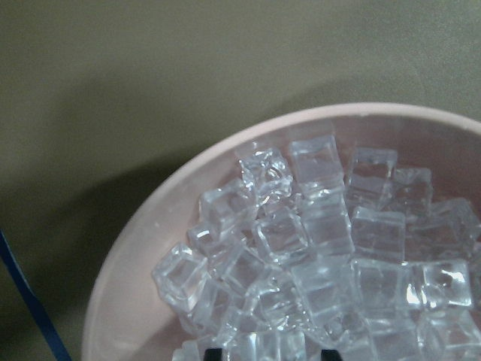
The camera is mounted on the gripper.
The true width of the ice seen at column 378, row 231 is 25 mm.
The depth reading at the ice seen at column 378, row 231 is 166 mm.
